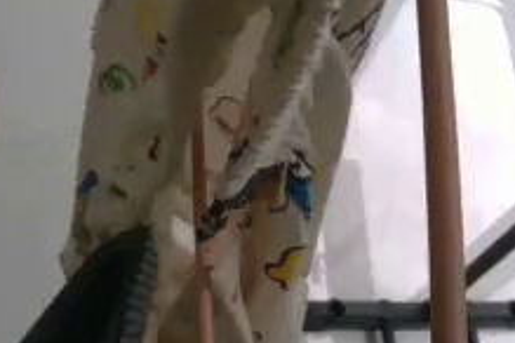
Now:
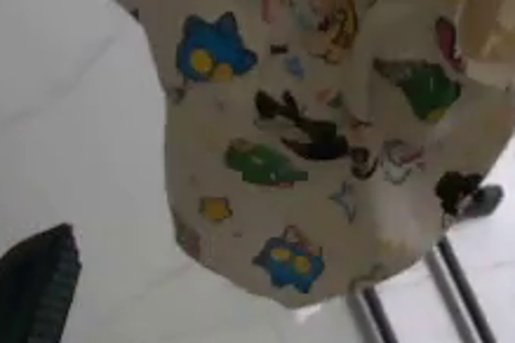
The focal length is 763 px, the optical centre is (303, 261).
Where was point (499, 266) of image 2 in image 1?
out of view
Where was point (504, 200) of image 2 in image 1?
out of view
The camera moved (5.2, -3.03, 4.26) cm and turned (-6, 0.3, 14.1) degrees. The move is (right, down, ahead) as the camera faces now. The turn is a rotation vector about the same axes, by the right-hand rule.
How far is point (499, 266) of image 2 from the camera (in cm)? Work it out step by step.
Same point in image 1: out of view, so can't triangulate
Depth by eye ≈ 115.4 cm
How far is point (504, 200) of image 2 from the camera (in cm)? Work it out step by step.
Same point in image 1: out of view, so can't triangulate
Depth by eye ≈ 120.3 cm
